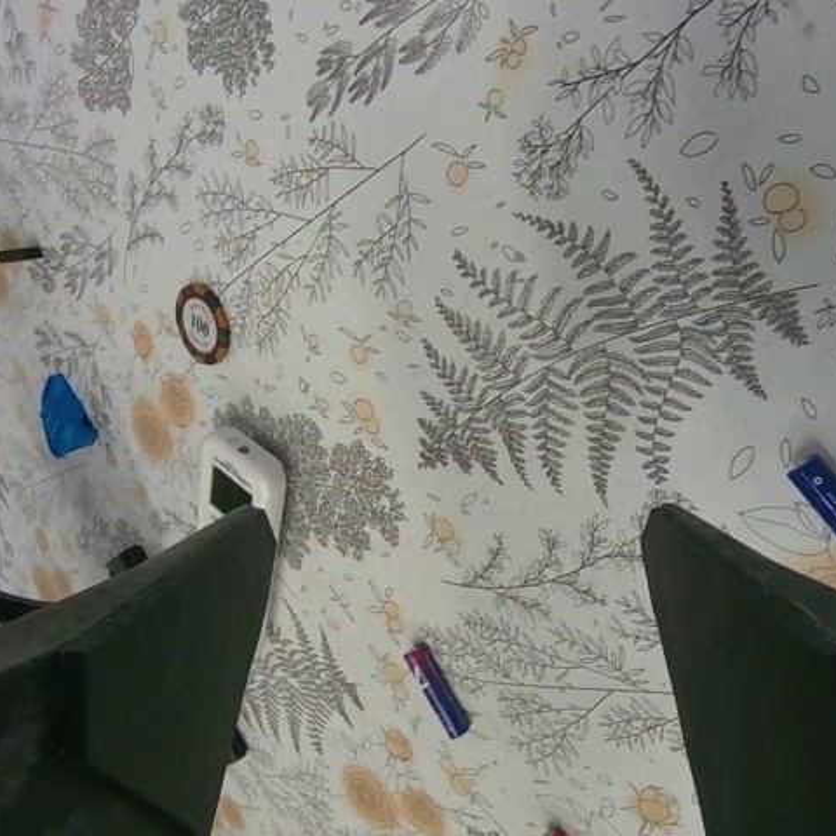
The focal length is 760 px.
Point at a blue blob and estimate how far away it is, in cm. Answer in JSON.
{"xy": [67, 418], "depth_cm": 46.8}
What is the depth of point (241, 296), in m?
0.345
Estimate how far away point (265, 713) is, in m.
0.452
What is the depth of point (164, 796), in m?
0.097
